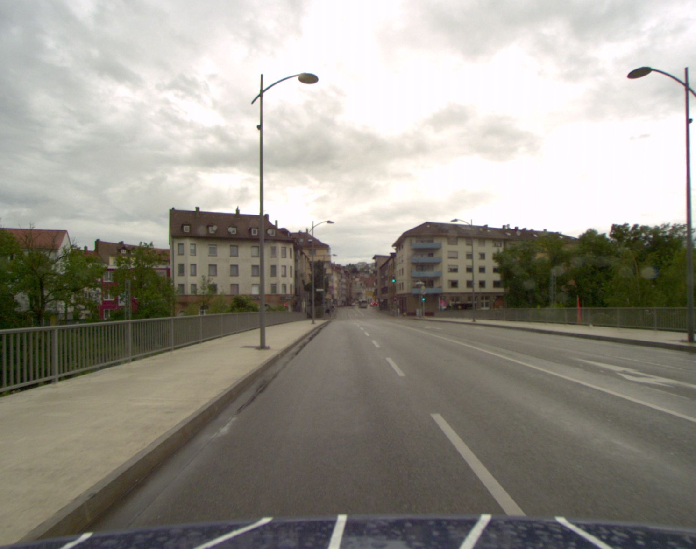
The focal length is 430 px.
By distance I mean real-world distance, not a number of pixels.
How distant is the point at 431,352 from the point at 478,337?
6750mm

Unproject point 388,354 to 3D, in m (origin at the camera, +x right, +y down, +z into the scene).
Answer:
(1.24, 2.46, 12.95)

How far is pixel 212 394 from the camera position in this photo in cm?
703

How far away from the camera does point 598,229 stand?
80.0 meters

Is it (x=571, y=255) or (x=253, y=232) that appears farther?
(x=571, y=255)

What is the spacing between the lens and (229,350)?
532 inches

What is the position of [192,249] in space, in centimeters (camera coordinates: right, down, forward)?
(-2422, -373, 6609)

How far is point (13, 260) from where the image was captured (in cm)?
4805

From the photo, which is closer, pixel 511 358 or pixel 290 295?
pixel 511 358

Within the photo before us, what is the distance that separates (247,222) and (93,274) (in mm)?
28140

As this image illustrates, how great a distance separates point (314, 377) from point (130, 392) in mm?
3828

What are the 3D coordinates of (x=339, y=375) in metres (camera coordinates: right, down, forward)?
(-0.20, 2.24, 9.25)

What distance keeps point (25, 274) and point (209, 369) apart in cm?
4994

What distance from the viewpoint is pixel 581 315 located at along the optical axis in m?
23.9

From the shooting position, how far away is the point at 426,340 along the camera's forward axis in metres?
17.1

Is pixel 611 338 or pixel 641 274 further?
pixel 641 274

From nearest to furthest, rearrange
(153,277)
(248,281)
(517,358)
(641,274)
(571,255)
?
(517,358) < (641,274) < (153,277) < (248,281) < (571,255)

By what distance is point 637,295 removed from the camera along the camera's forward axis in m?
29.3

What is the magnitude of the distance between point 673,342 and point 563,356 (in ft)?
18.1

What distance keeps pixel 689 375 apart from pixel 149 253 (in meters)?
58.7

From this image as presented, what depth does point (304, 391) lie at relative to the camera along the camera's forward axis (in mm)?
8020

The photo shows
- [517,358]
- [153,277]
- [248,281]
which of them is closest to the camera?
[517,358]

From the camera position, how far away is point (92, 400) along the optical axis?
258 inches
